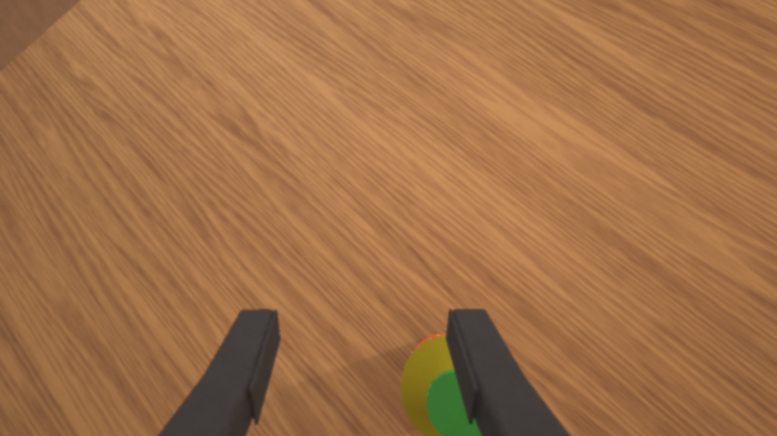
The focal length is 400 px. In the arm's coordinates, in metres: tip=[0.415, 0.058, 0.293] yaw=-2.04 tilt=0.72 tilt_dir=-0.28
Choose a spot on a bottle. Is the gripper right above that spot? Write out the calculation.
Bottle: pixel (439, 396)
Where the gripper would land if lowered vertically: (408, 327)
Offset right in the image ≈ 0.022 m
Offset up in the image ≈ -0.033 m
Image right, in the arm's axes = (cos(yaw), sin(yaw)) = (cos(-2.04), sin(-2.04)) = (-0.452, -0.892)
Image up, in the arm's axes = (-sin(yaw), cos(yaw)) = (0.892, -0.452)
Move = offset right * image right + offset up * image up = 0.022 * (-0.452, -0.892) + (-0.033) * (0.892, -0.452) = (-0.039, -0.005) m
New position = tip + move = (0.415, 0.058) + (-0.039, -0.005) = (0.376, 0.053) m
Distance to move = sqrt((-0.039)^2 + (-0.005)^2) = 0.039 m
Lined up (within 0.02 m)? 0.039 >= 0.02, so no
